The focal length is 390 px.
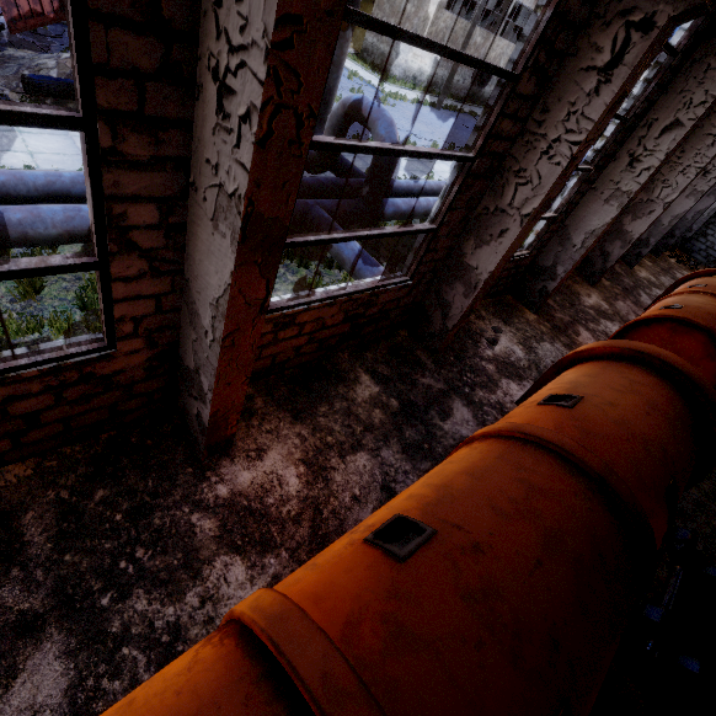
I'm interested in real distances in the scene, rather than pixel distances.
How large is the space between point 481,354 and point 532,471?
16.1 ft

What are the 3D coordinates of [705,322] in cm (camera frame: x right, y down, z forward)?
(672, -69, 775)

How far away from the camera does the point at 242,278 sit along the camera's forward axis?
3001 millimetres

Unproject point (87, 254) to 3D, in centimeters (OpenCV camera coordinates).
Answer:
(-215, -83, 306)

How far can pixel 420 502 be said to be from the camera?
3.37 meters

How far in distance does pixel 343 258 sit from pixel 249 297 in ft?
16.4

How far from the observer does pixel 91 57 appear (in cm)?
216

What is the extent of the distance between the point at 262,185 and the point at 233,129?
357 mm

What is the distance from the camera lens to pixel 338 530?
5.01 metres

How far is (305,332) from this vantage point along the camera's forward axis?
570 cm

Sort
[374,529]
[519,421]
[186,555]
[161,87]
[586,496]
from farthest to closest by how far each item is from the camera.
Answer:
[519,421], [186,555], [586,496], [374,529], [161,87]

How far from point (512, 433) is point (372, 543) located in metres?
2.05

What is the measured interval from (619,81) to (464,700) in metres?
6.08

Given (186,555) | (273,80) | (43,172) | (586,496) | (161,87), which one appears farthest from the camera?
(43,172)

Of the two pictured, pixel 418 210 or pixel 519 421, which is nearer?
pixel 519 421

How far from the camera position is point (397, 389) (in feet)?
22.2

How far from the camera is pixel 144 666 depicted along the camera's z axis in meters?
3.47

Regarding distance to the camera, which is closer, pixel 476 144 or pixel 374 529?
pixel 374 529

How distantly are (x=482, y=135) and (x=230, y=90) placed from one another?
3.85 metres

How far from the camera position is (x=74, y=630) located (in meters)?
3.42

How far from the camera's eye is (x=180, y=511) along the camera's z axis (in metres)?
4.34

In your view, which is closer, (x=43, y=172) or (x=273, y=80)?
(x=273, y=80)

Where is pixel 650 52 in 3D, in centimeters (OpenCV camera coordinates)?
(329, -345, 439)
